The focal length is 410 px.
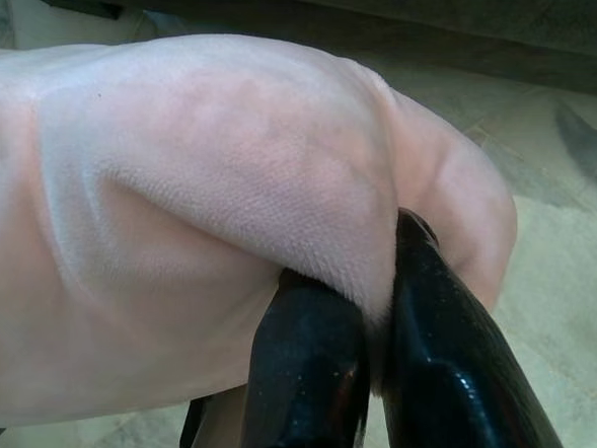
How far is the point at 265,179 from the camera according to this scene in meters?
0.060

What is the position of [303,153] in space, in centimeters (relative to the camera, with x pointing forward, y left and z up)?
(6.2, -0.1, 1.1)

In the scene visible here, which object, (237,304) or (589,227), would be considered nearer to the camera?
(237,304)

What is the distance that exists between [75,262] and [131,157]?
31 mm

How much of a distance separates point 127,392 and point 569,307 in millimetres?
629

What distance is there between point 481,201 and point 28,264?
11.0cm

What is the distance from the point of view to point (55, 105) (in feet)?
0.276

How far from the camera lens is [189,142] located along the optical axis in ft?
0.209

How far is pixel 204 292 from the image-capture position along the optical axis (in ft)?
0.268

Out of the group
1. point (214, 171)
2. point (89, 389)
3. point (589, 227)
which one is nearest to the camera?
point (214, 171)

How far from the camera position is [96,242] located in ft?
0.250

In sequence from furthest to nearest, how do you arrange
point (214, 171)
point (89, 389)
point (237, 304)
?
point (89, 389) > point (237, 304) > point (214, 171)

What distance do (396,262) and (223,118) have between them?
36 millimetres

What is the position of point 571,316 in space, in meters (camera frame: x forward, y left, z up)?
(0.578, -0.381, -0.130)

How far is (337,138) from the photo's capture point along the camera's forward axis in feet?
0.217

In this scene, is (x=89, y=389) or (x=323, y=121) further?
(x=89, y=389)

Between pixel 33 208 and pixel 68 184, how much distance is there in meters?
0.014

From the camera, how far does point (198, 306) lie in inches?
3.41

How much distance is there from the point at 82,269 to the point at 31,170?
0.022 meters

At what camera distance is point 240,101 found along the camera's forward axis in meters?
0.066

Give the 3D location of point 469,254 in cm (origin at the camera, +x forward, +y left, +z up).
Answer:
(10.4, -4.3, -0.8)

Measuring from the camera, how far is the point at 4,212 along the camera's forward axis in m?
0.083
